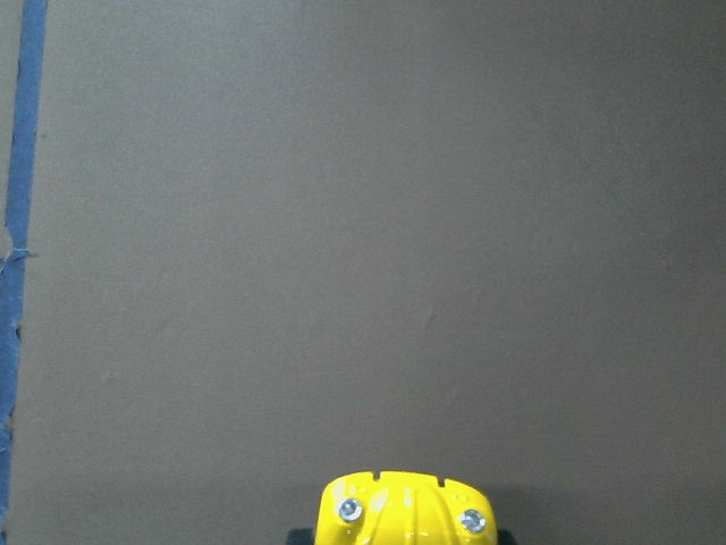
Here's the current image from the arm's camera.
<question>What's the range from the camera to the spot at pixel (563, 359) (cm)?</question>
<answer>About 20 centimeters.</answer>
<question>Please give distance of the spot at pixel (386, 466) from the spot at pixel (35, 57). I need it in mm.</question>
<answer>About 217 millimeters.</answer>
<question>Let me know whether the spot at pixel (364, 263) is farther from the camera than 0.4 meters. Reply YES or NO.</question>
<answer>NO.</answer>
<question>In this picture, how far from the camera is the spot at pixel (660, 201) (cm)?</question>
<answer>About 20 centimeters.</answer>
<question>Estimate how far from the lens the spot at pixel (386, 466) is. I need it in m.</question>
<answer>About 0.20 meters.</answer>
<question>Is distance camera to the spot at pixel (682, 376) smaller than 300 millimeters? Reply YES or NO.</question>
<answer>YES.</answer>
